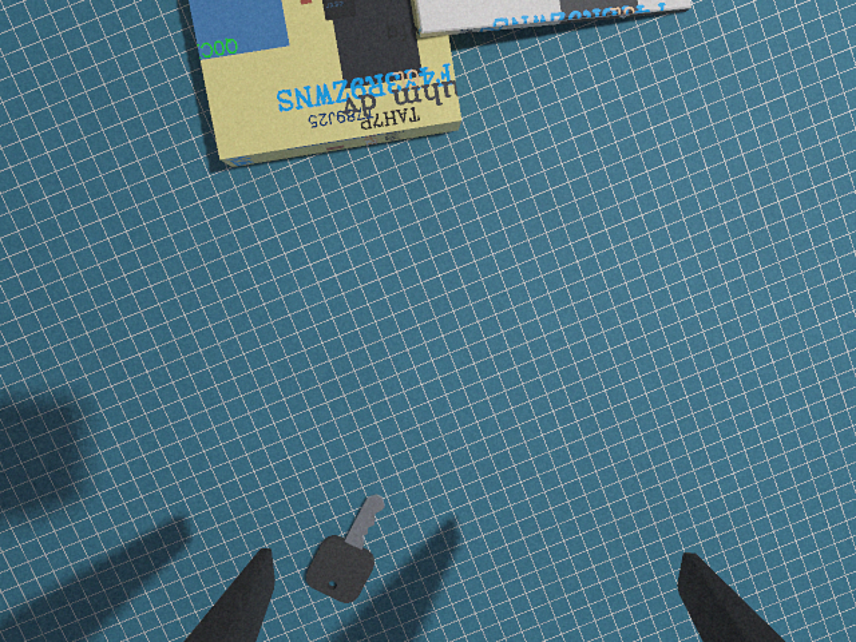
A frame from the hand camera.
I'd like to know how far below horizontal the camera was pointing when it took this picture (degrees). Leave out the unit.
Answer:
85
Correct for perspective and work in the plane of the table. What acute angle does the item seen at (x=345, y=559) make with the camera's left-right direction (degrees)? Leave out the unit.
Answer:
62
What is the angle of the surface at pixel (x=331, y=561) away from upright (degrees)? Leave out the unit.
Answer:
90
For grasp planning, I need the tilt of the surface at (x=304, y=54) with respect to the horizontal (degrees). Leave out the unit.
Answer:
0
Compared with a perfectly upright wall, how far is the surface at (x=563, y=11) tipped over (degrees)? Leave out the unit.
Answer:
81
